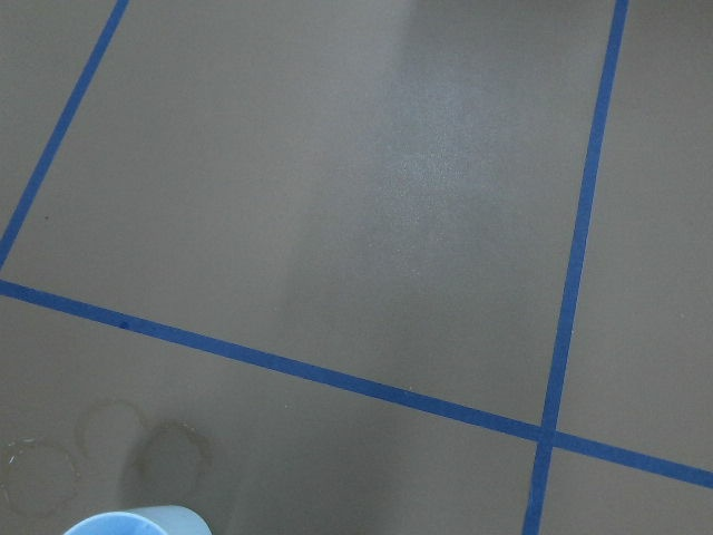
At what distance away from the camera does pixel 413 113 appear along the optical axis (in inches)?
15.67

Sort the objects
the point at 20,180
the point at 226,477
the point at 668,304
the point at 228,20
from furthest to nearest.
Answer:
the point at 228,20 → the point at 20,180 → the point at 668,304 → the point at 226,477

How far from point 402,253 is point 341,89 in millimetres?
141

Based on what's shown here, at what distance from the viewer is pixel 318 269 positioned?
1.201 ft

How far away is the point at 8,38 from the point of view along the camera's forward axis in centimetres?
41.6

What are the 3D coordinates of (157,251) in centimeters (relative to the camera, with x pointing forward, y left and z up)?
(37.0, 14.3, 1.0)

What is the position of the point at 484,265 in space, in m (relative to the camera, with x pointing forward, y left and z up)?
(0.367, -0.091, 0.000)

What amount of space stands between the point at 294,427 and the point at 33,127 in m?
0.303

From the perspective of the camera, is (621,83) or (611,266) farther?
(621,83)

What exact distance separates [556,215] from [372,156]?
14.2 centimetres

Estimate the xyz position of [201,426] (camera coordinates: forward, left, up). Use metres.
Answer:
(0.339, 0.103, -0.106)

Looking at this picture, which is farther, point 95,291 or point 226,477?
point 95,291

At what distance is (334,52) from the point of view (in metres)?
0.412

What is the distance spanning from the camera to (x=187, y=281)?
364mm

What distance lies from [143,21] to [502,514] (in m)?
0.456

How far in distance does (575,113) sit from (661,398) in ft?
0.711

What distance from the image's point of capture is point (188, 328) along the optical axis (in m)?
0.355

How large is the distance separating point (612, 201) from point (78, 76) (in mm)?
423

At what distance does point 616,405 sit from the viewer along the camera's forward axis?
0.342 metres

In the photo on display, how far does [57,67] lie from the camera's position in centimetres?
40.9

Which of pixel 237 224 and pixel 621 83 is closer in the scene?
pixel 237 224

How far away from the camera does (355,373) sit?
1.140 ft

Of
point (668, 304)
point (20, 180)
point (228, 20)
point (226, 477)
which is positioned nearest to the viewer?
point (226, 477)
